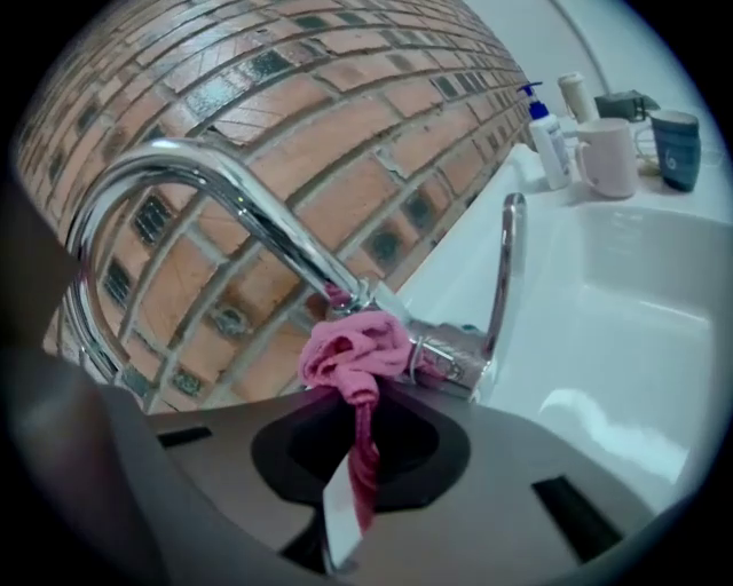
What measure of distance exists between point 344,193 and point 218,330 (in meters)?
0.177

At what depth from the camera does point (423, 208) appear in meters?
0.191

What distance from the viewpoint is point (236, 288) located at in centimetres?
13.2

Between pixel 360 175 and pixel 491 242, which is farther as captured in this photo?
pixel 491 242

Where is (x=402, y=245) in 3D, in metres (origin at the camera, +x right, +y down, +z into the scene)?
(0.042, -0.052, 0.190)

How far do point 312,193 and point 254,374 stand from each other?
0.189m

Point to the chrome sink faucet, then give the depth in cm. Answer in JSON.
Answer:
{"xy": [229, 190], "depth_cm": 6.0}

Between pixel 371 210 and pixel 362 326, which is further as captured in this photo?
pixel 371 210

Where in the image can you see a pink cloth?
(352,349)

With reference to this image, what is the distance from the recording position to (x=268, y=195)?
0.230 feet

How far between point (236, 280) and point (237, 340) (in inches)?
2.28

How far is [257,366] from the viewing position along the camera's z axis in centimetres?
15.2

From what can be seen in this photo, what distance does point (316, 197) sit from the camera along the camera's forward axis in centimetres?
14.4

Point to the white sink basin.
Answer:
(641, 299)

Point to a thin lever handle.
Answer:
(509, 263)

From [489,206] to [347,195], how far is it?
0.717 feet

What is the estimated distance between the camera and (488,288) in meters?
0.170

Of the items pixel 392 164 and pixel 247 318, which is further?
pixel 392 164

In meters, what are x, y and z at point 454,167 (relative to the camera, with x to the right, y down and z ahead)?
(0.126, -0.175, 0.199)

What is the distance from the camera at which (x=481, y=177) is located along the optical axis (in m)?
0.226

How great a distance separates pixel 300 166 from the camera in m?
0.131

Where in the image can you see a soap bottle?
[549,133]
